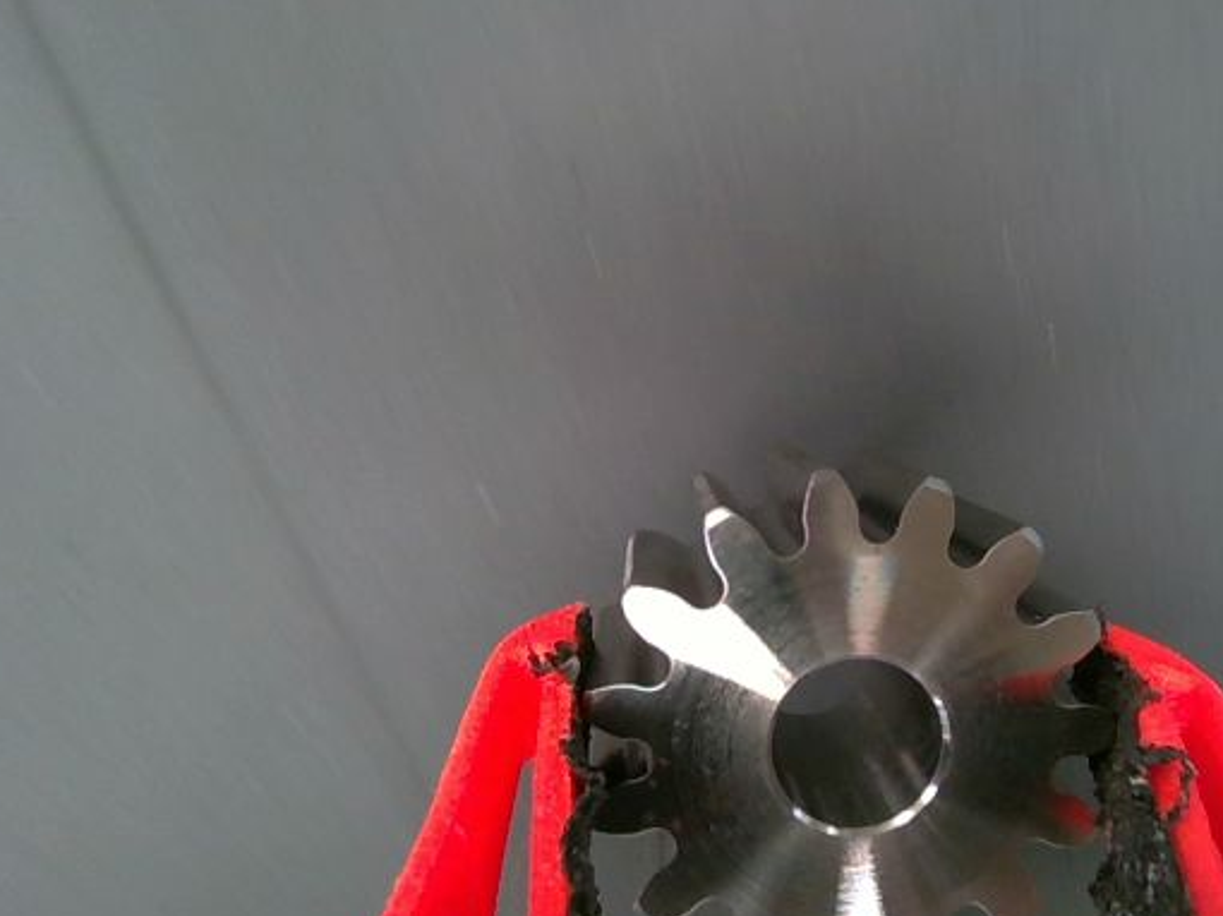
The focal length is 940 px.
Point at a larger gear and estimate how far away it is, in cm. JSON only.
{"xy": [854, 725], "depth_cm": 8.3}
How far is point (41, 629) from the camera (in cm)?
15.7
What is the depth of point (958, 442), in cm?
15.3
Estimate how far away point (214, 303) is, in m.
0.148
